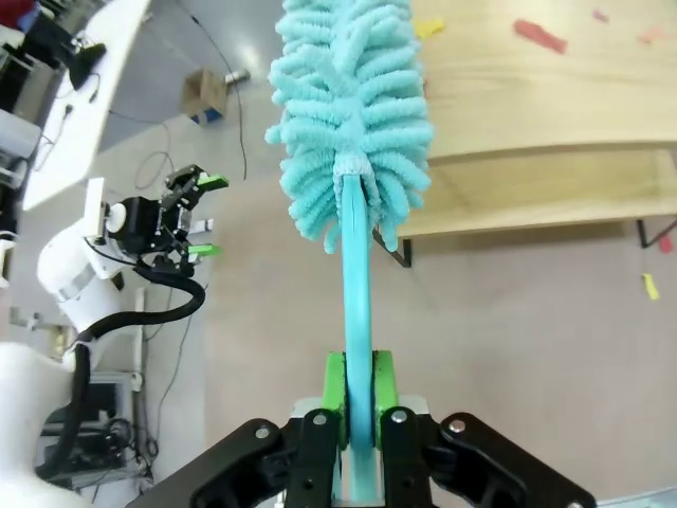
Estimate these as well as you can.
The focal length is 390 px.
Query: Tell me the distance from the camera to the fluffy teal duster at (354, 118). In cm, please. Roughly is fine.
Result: 14 centimetres
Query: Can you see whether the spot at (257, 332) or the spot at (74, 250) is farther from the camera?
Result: the spot at (257, 332)
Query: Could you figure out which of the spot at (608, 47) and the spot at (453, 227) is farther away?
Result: the spot at (453, 227)
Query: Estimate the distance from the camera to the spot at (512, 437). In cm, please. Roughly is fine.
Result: 47 centimetres
